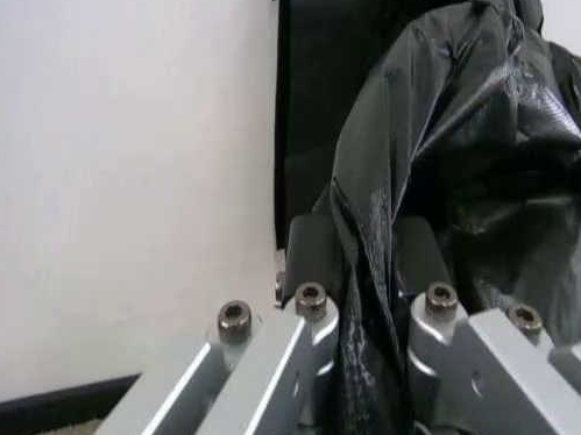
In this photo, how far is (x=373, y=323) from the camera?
0.099 m

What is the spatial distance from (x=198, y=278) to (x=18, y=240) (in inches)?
7.34

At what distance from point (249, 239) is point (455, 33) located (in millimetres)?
374

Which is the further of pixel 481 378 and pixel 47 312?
pixel 47 312

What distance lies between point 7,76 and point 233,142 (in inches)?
7.93

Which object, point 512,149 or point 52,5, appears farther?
point 52,5

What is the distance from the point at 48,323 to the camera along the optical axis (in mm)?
459

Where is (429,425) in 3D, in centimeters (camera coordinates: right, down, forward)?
(3.5, 3.9, 9.2)

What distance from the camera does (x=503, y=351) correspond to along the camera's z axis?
68mm

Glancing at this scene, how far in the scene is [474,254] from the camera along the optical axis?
0.141 metres

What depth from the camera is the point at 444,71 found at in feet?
0.413

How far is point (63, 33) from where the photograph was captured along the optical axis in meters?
0.341

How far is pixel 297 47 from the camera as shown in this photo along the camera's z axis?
36.2 centimetres

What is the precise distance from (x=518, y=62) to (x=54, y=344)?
0.523 meters

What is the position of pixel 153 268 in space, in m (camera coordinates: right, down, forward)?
(-0.162, 0.045, 0.464)

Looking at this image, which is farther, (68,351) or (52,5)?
(68,351)

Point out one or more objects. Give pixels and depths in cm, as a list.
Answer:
- bag [509, 183]: 14.2 cm

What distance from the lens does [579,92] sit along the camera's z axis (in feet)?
0.460
